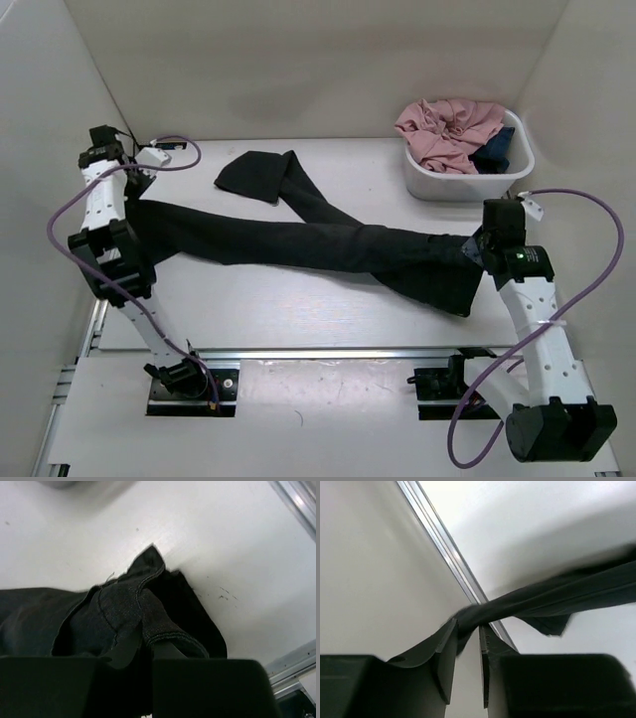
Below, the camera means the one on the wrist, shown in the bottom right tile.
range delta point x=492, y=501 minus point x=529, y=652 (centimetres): -10.3
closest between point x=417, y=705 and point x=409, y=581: point x=417, y=705
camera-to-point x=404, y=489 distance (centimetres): 27.6
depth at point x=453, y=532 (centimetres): 26.8
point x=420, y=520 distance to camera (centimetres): 29.0
